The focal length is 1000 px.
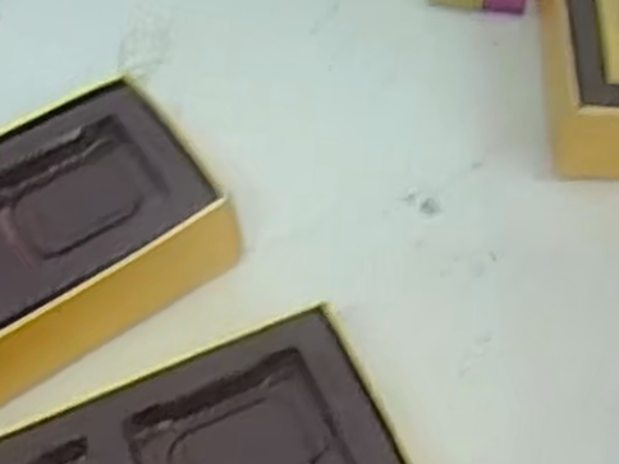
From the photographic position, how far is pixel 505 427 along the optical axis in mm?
248

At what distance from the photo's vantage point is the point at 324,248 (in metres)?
0.285

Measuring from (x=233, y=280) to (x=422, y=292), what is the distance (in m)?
0.052

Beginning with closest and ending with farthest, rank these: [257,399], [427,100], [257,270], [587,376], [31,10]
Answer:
1. [257,399]
2. [587,376]
3. [257,270]
4. [427,100]
5. [31,10]

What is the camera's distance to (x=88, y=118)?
10.88 inches

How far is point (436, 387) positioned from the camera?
25.7cm

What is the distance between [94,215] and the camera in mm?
263

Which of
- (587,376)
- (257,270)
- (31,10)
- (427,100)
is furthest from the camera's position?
(31,10)

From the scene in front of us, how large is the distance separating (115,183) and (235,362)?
65 millimetres

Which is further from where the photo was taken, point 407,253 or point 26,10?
point 26,10

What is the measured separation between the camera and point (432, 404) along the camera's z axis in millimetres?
254

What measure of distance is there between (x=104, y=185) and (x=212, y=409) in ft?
0.239

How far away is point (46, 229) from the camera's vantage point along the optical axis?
0.261 meters

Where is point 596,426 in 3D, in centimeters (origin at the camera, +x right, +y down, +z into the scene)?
(7.2, 4.9, 24.8)

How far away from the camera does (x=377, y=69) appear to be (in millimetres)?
321

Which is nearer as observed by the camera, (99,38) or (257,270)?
(257,270)

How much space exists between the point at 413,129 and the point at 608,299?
0.263 ft

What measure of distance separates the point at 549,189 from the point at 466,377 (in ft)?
0.219

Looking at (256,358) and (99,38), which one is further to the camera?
(99,38)

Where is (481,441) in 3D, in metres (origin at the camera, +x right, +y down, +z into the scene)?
(0.043, 0.052, 0.247)

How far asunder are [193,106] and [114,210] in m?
0.064

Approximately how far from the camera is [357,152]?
0.303m

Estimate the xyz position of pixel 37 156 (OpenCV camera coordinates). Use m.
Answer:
(-0.071, -0.020, 0.271)
